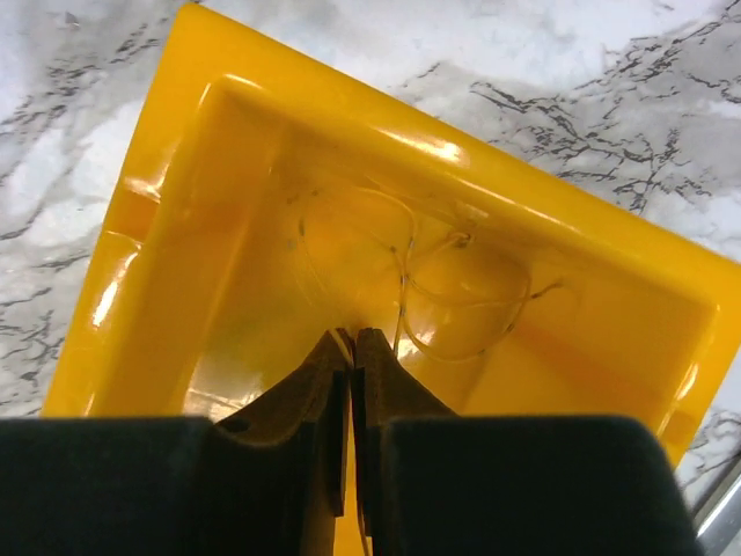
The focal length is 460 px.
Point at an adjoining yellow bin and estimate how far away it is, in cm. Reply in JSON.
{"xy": [290, 205], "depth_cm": 14.6}
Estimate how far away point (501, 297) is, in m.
0.160
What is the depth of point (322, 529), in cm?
8.3
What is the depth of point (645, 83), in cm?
16.0
